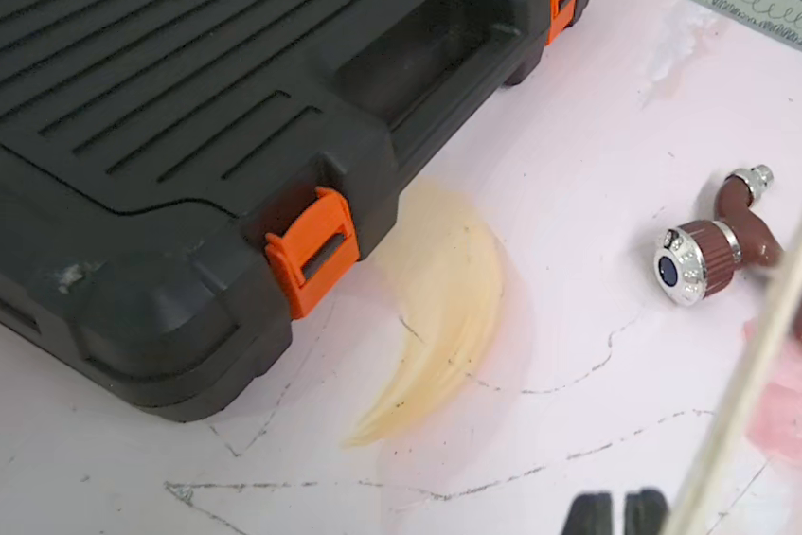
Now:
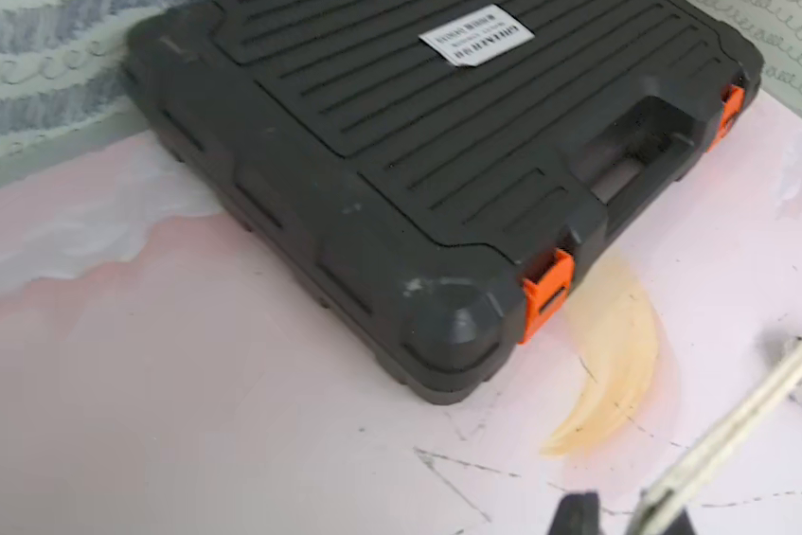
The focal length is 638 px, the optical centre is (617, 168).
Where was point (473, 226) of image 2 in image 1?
[174, 180]
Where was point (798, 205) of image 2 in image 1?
[671, 84]
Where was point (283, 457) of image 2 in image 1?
out of view
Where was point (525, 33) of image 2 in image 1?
out of view
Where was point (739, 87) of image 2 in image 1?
out of view
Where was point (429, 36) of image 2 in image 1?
out of view
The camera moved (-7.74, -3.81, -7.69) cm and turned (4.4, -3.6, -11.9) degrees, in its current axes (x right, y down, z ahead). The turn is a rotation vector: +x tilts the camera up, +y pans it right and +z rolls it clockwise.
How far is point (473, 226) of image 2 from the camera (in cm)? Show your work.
Same point in image 1: (174, 180)
Lens distortion: small
Without the rotation = (174, 180) rotated by (-4.4, 3.6, 11.9) degrees = (233, 143)
Parallax in x = 233 - 473 = -240 px
Pixels from centre = 233 - 617 = -384 px
Depth = (focal length · move right - pixels from centre · move ahead) / parallax = (638 · (-7.74) - (-384) · (-7.69)) / (-240) = (-4938.12 - 2952.96) / (-240) = -7891.08 / (-240) = 32.9 cm
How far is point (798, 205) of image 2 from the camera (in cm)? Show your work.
Same point in image 1: (671, 84)
Lens distortion: small
Without the rotation = (671, 84) rotated by (-4.4, 3.6, 11.9) degrees = (722, 150)
Parallax in x = 722 - 798 = -76 px
Pixels from centre = 722 - 617 = 105 px
Depth = (focal length · move right - pixels from centre · move ahead) / parallax = (638 · (-7.74) - 105 · (-7.69)) / (-76) = (-4938.12 - (-807.45)) / (-76) = -4130.67 / (-76) = 54.4 cm
